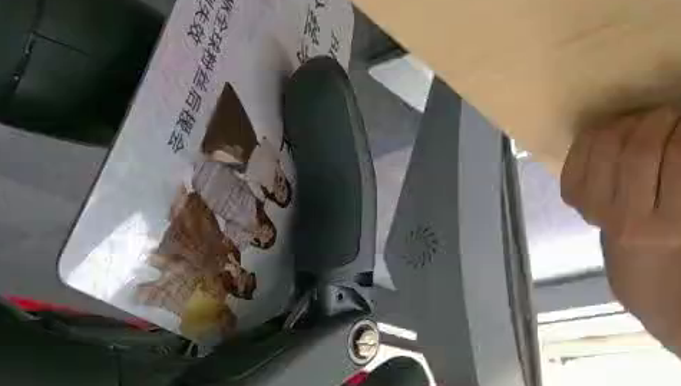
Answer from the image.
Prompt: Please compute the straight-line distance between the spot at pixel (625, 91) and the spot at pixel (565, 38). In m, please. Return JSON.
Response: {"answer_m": 0.071}

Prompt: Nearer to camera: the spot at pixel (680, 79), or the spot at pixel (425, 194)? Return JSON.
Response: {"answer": "spot at pixel (680, 79)"}

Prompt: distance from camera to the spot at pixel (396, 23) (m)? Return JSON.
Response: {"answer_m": 0.317}

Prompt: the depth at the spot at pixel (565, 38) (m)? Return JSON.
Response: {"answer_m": 0.328}

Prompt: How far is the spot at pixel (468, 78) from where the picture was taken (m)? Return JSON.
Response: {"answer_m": 0.360}

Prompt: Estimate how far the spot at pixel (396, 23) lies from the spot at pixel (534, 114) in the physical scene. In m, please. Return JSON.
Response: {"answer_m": 0.127}

